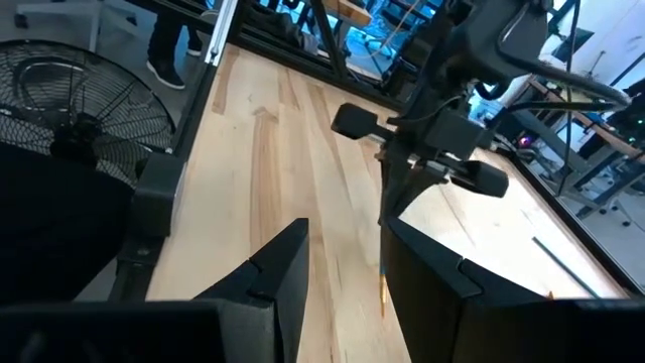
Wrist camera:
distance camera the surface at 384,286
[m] 0.314 m.
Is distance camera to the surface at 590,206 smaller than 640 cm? Yes.
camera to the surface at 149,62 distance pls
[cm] 182.7 cm.
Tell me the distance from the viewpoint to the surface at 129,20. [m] 1.936 m.
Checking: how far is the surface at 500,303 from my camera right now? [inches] 2.2 in.
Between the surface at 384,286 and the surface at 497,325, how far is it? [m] 0.280 m.
